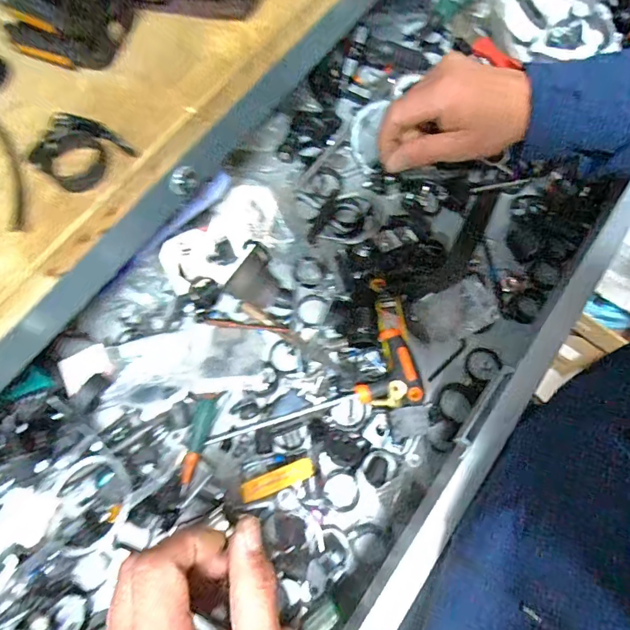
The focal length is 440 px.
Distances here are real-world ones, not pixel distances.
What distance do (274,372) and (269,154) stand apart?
0.247 meters

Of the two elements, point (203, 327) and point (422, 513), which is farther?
point (203, 327)

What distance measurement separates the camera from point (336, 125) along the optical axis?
49.7 cm

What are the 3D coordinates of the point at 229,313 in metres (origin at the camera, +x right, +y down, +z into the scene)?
(-0.087, -0.001, 0.441)

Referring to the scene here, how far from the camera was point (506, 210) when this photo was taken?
47.7 cm

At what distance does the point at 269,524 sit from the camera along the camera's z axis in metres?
0.382

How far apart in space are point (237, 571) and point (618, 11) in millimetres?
705

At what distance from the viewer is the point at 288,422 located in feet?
1.307

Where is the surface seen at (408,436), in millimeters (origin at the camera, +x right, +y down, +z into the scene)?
(84, 109, 395)

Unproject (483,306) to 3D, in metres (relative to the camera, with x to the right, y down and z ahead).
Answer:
(0.165, -0.008, 0.425)

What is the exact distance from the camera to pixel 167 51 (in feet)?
1.105

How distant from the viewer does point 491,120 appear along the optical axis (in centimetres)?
36.2

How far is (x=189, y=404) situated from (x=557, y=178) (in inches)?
16.61

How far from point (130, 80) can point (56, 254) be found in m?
0.145

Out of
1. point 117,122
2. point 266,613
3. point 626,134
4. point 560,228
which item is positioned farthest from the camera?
point 560,228

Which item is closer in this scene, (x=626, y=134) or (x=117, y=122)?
(x=117, y=122)

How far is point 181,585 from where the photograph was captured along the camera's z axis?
0.703 ft

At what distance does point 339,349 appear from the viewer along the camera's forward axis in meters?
0.424

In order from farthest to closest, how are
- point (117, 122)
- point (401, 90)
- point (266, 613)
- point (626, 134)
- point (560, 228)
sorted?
point (401, 90) > point (560, 228) > point (626, 134) > point (117, 122) > point (266, 613)

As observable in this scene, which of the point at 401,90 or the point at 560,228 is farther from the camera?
the point at 401,90

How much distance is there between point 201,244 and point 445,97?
0.813ft

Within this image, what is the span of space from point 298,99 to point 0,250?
32.7 cm

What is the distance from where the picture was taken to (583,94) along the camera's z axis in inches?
13.91
